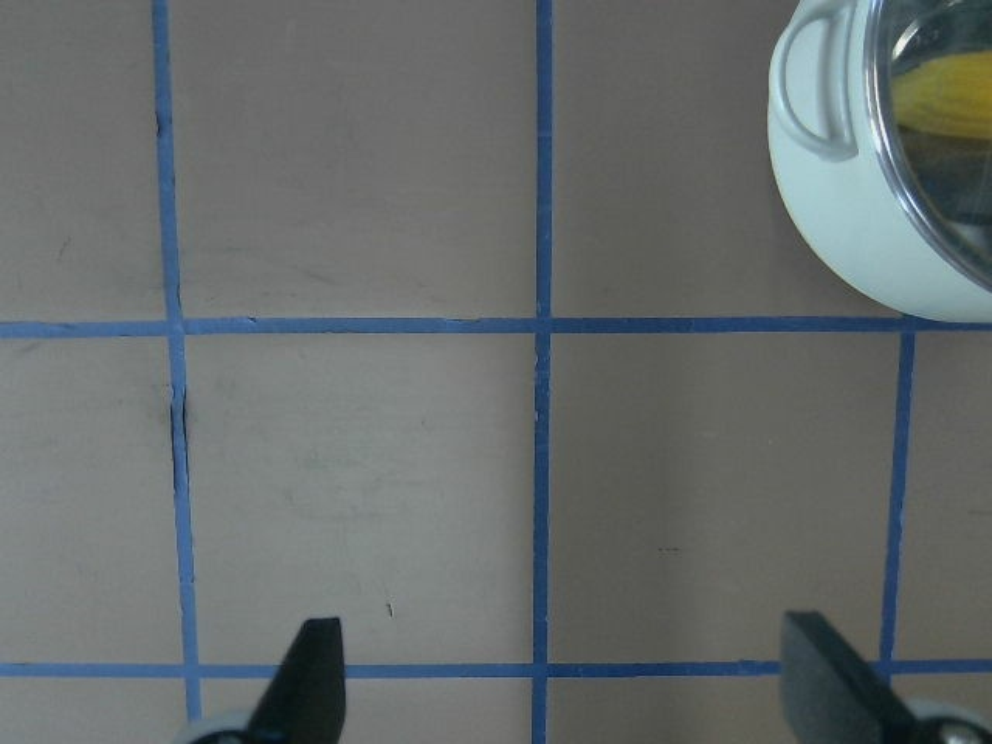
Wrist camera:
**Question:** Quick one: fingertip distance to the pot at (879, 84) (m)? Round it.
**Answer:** 0.29

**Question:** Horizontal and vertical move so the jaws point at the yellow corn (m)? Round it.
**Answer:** right 0.22, up 0.18

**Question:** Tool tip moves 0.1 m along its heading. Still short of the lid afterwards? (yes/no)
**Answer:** Yes

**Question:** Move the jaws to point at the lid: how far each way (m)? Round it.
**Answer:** right 0.22, up 0.21

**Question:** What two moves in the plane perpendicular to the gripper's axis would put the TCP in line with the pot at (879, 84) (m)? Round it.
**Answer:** right 0.16, up 0.17

